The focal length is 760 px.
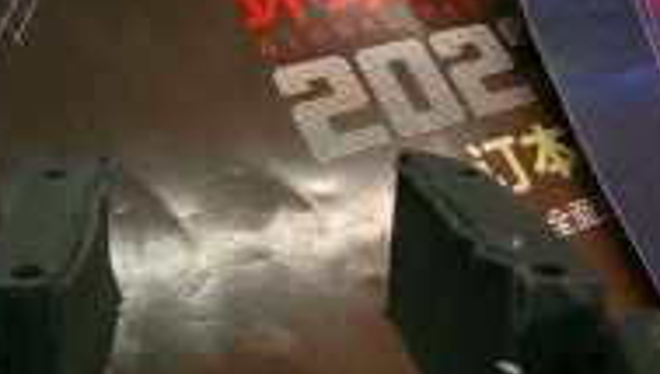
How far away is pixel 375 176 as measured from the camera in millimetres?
159

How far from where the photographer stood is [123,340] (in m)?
0.124

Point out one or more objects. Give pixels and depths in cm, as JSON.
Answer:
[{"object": "dark magazine", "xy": [221, 173], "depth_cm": 14.5}]

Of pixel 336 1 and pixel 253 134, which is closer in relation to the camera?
pixel 253 134

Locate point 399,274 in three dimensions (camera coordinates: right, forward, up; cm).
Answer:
(0.8, 10.0, -1.1)

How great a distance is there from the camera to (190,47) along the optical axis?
0.155 m

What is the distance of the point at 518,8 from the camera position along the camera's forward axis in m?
0.201

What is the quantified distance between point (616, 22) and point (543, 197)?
0.046 metres

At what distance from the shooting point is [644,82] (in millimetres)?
182

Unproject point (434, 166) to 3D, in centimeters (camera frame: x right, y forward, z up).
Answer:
(1.3, 9.8, 0.3)

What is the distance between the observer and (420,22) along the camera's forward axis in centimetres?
18.4

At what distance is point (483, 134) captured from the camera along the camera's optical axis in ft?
0.575

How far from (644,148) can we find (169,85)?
10.6 centimetres

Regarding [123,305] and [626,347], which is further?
[123,305]

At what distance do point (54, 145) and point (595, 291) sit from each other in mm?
96

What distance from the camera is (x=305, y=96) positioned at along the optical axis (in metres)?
0.161

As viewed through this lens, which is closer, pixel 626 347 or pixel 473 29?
pixel 626 347
